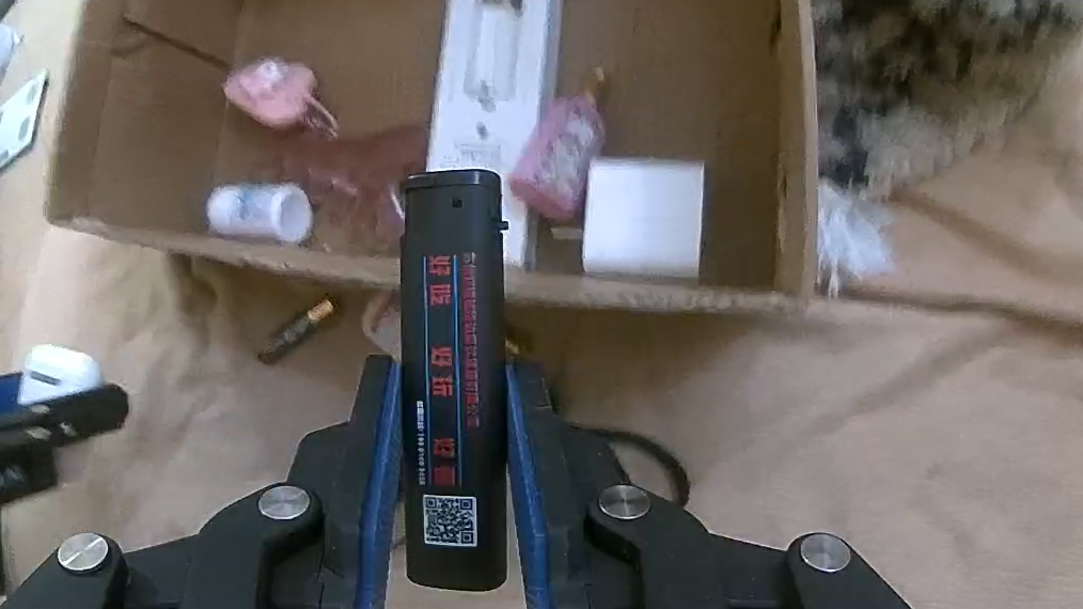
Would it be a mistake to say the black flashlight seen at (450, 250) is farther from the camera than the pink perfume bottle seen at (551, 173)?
Yes.
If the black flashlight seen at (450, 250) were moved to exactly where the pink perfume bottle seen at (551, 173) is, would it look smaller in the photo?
Yes.
